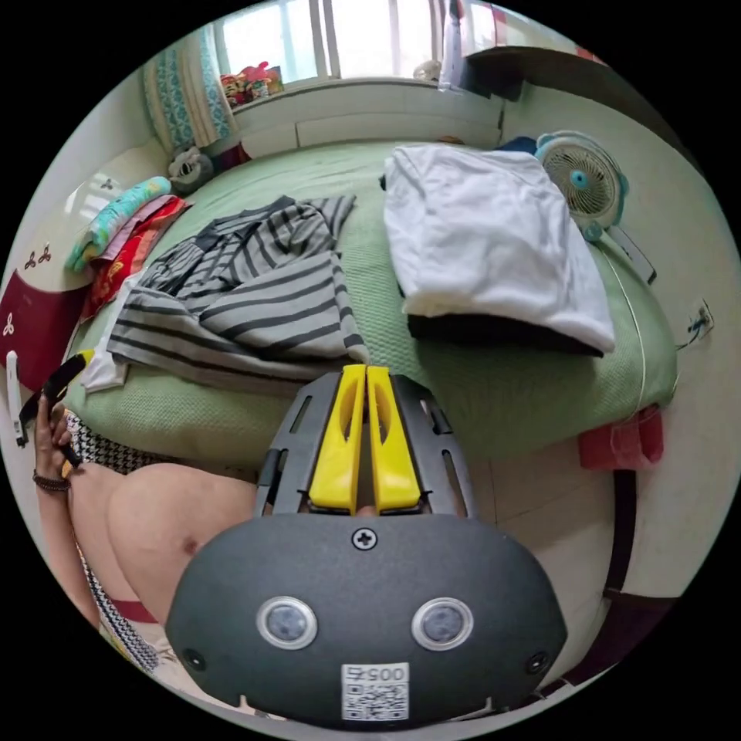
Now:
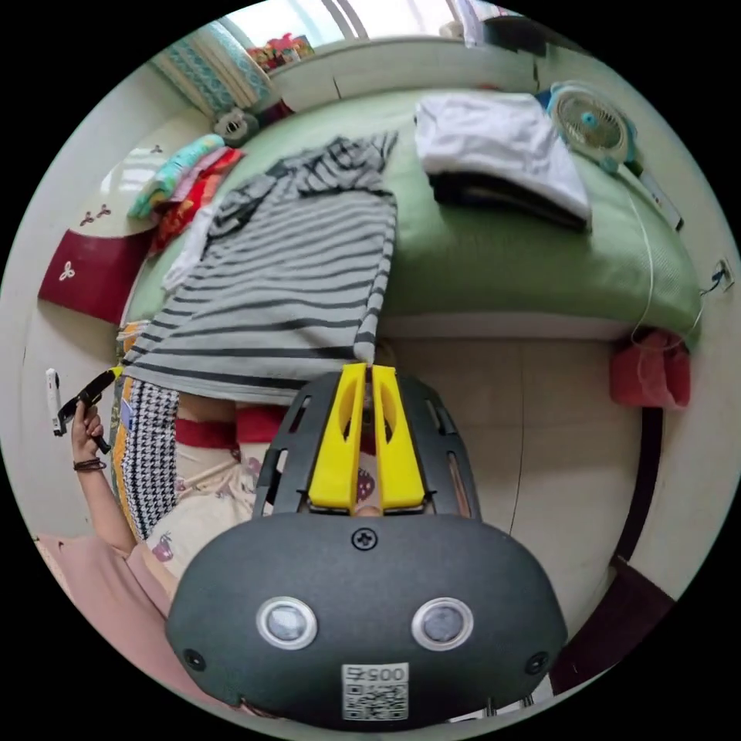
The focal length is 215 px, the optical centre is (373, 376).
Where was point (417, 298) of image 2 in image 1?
hidden
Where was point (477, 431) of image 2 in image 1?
hidden
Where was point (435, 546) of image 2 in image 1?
on the gripper
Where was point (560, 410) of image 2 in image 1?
[532, 494]
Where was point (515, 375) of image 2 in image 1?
[485, 471]
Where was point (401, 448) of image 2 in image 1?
moved
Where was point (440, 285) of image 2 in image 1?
hidden
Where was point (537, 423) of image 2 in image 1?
[510, 513]
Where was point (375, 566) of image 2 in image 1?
on the gripper
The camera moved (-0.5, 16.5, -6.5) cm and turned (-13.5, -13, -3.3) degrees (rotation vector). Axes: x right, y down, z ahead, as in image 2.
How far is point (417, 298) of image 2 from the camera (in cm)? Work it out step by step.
Match in image 1: hidden, so can't triangulate
Depth by eye ≈ 30.2 cm
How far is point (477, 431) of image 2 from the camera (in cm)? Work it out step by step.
Match in image 1: hidden, so can't triangulate
Depth by eye ≈ 54.6 cm
